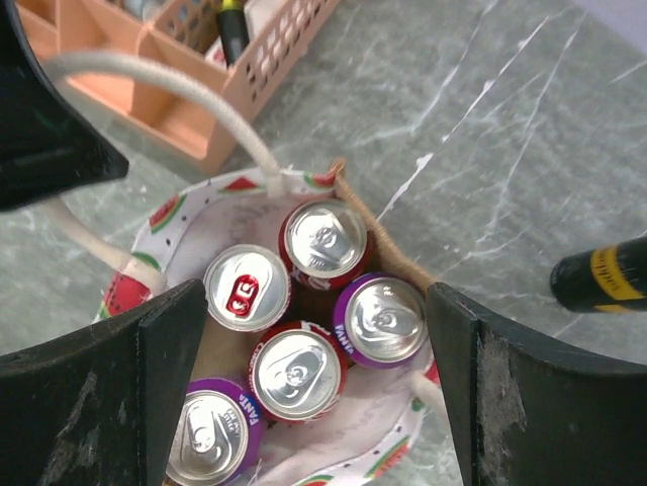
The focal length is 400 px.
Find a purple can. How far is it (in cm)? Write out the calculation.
Pixel: (378, 316)
Endpoints: (374, 272), (384, 368)
Size in pixels = √((384 - 374)² + (368 - 272)²) = 97 px
True size ≈ 6.1 cm
Depth = focal length · true size / size in pixels = 400 · 6.1 / 97 = 25.2 cm
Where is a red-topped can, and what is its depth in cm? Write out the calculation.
Pixel: (325, 242)
Endpoints: (305, 203), (345, 285)
Size in pixels = √((345 - 305)² + (285 - 203)²) = 91 px
True size ≈ 6.1 cm
Depth = focal length · true size / size in pixels = 400 · 6.1 / 91 = 26.8 cm
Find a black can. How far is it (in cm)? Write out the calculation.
Pixel: (603, 278)
Endpoints: (598, 249), (599, 311)
Size in pixels = √((599 - 598)² + (311 - 249)²) = 62 px
True size ≈ 5.2 cm
Depth = focal length · true size / size in pixels = 400 · 5.2 / 62 = 33.5 cm
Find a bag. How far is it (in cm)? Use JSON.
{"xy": [347, 448], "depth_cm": 24.2}
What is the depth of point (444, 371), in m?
0.126
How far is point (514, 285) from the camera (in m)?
0.388
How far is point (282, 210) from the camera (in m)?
0.296
